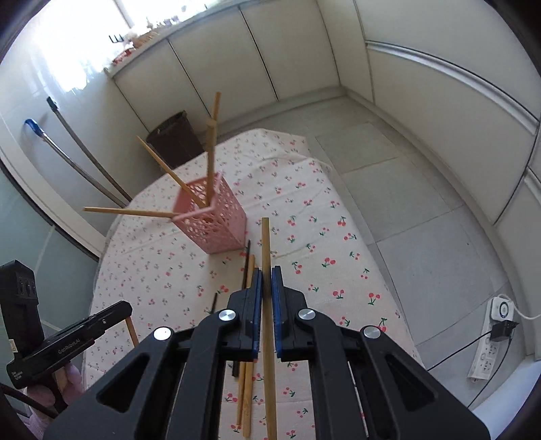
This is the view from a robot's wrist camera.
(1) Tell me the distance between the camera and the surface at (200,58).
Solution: around 78.9cm
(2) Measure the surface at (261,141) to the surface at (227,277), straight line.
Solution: around 32.8cm
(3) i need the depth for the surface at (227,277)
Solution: around 29.3cm
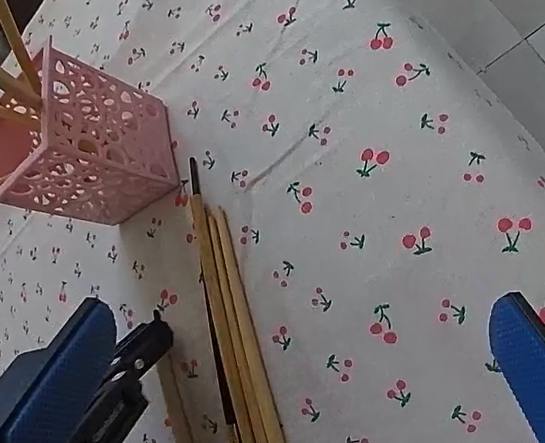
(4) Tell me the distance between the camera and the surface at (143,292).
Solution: around 29.9cm
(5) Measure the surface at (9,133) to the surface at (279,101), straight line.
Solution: around 17.1cm
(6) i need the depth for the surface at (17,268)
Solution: around 40.8cm
